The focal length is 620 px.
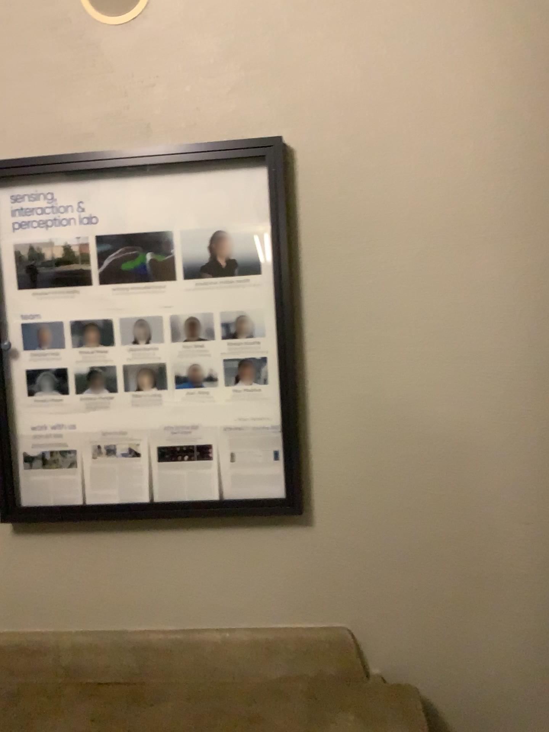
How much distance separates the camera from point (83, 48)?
186 centimetres

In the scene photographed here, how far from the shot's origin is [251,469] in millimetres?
1902

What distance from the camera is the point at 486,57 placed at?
1.75m

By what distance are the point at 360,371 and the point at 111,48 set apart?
123 centimetres

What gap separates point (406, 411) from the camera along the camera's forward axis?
1843mm

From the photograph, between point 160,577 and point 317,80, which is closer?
point 317,80

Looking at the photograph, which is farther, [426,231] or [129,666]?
[129,666]

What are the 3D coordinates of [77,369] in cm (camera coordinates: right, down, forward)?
(-62, 3, 194)

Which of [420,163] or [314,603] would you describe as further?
[314,603]

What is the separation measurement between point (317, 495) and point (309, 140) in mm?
1064

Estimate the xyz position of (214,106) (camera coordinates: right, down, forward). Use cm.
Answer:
(-18, -75, 184)

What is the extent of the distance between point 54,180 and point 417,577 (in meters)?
1.65

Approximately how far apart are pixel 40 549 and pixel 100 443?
413mm

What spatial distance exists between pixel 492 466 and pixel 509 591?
15.1 inches

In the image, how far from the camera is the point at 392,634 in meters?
1.89

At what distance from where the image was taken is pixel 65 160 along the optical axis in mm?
1876

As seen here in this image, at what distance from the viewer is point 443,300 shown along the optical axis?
1.81 metres

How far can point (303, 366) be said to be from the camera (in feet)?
6.07

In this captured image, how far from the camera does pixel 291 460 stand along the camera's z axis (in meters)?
1.86

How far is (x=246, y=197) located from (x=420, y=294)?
60 cm

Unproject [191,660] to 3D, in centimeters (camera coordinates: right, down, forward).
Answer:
(-25, 94, 191)
